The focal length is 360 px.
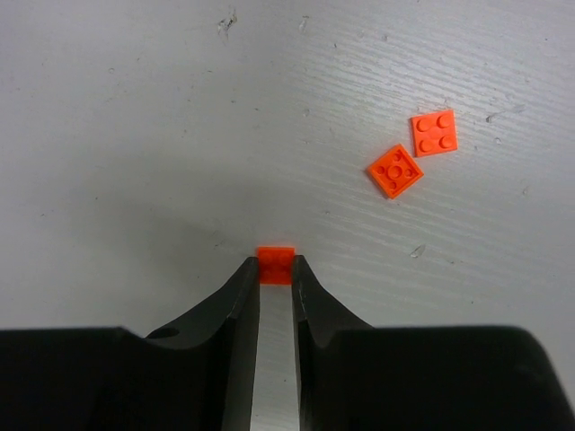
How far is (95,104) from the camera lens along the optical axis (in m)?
0.145

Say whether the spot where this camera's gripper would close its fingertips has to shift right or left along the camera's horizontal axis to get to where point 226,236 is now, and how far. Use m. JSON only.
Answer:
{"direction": "left", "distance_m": 0.022}

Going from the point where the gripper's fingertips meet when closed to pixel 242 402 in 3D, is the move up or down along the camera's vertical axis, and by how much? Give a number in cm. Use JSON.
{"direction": "down", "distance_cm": 2.5}

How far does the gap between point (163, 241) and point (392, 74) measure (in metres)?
0.117

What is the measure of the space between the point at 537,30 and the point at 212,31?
4.89 inches

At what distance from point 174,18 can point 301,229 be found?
9.8 centimetres

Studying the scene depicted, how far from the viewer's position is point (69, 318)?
16.3 centimetres

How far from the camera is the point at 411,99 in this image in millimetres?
139

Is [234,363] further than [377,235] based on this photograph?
No

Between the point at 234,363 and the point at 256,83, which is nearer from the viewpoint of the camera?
the point at 234,363

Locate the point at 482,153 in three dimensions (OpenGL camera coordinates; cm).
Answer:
(7.8, 2.6, -14.2)

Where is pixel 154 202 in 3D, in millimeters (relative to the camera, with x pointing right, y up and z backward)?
(-58, 7, -151)

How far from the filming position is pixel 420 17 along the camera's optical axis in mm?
134

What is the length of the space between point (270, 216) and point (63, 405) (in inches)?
4.82

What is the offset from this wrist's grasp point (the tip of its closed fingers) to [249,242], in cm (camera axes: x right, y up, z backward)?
(-1.2, 0.9, -0.4)

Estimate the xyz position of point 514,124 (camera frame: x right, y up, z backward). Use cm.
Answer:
(8.9, 3.7, -13.9)

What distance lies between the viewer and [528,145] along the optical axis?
0.141 m

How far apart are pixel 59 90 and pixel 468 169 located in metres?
0.170

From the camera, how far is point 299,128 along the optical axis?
0.470 feet

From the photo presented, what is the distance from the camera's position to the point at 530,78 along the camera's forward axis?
136mm

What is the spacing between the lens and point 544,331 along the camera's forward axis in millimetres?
154

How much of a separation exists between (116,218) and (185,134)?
0.158ft

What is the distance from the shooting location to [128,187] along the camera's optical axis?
0.151m

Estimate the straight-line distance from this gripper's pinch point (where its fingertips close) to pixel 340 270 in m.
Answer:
0.028

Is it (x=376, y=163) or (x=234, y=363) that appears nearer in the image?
(x=234, y=363)
